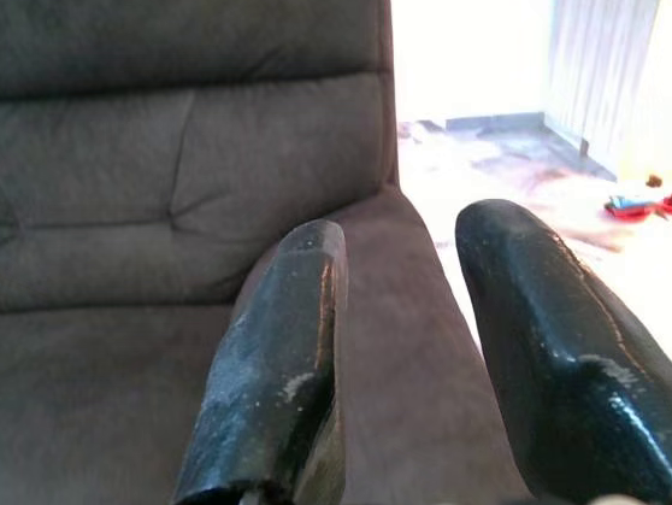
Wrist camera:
The actual distance between the spot at (x=287, y=63) and the spot at (x=385, y=414) is close to 50.1 centimetres.
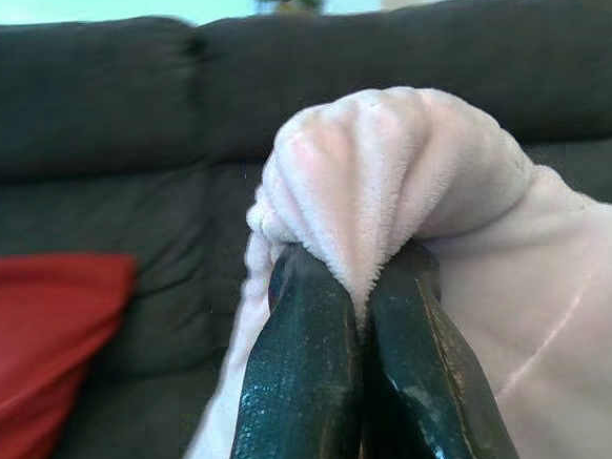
The actual distance between the spot at (x=116, y=306) and the spot at (x=319, y=174) is close to 60.6 centimetres.
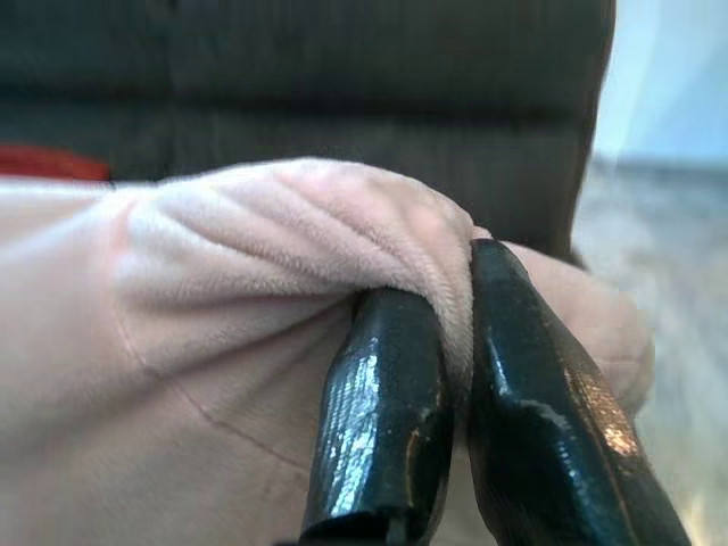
The actual distance between the spot at (x=58, y=514) and the spot at (x=248, y=484) is close to 3.4 centimetres.
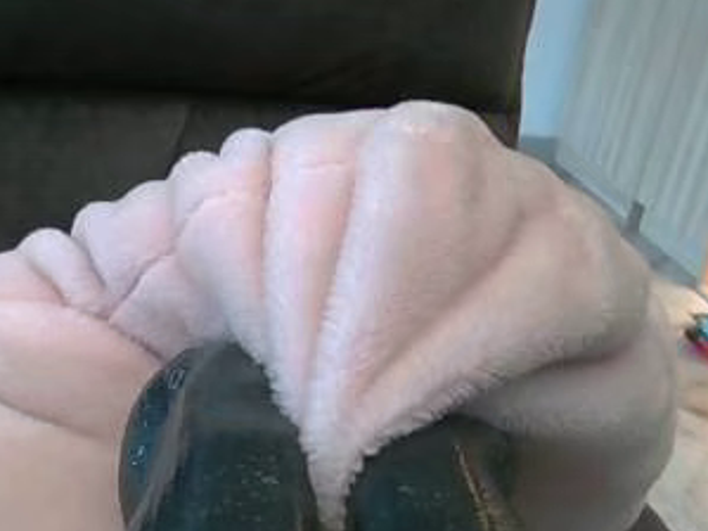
The actual distance between the spot at (x=221, y=219) and the spot at (x=541, y=470) is close to 4.2 centimetres.
